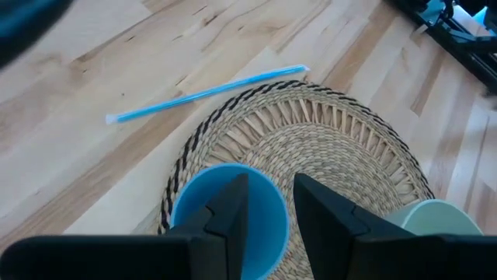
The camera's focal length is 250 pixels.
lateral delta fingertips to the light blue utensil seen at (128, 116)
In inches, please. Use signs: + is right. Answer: -5.6
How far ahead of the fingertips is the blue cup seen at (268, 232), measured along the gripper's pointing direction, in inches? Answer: 2.1
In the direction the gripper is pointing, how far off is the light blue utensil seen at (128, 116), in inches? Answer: 6.6
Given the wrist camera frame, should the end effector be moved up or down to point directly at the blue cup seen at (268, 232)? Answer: down
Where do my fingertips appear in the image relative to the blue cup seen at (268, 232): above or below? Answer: above
